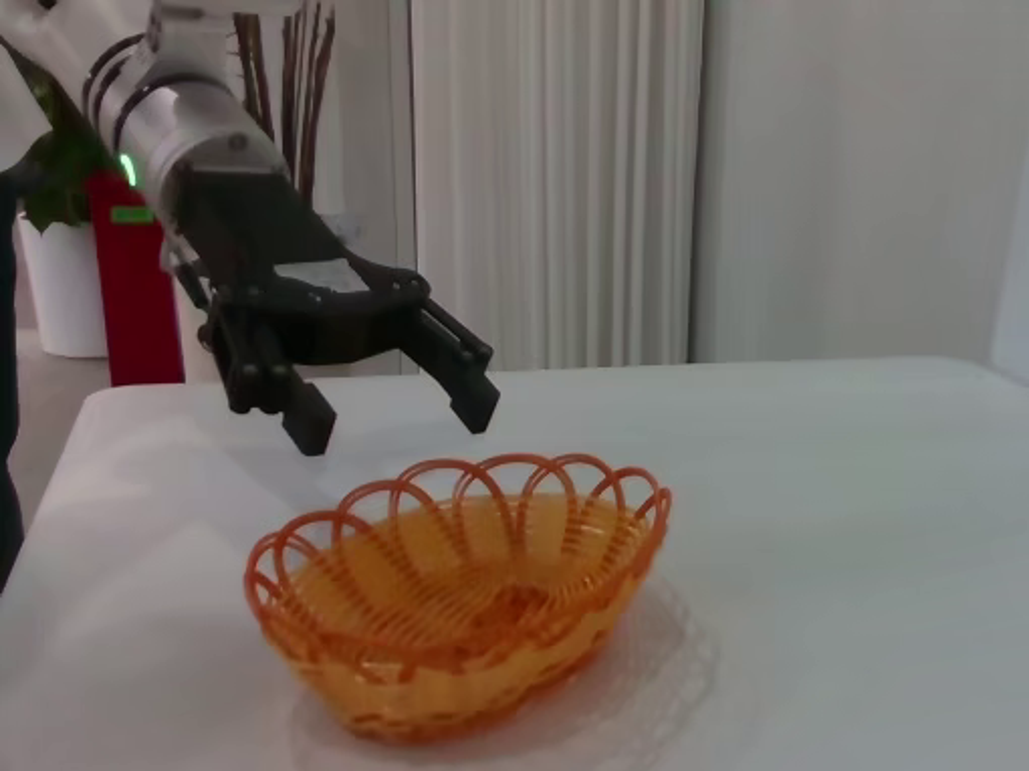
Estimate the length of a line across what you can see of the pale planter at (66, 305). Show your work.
Real size ≈ 33.2 cm
Endpoints: (55, 224), (74, 356)
Size in pixels = √((74 - 55)² + (356 - 224)²) = 133 px
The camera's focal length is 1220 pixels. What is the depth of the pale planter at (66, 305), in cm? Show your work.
Depth = focal length · real size / size in pixels = 1220 · 33.2 / 133 = 304.5 cm
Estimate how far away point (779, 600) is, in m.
0.492
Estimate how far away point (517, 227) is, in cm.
179.5
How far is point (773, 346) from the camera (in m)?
1.467
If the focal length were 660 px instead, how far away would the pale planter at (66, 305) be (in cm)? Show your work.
Depth = focal length · real size / size in pixels = 660 · 33.2 / 133 = 164.8 cm
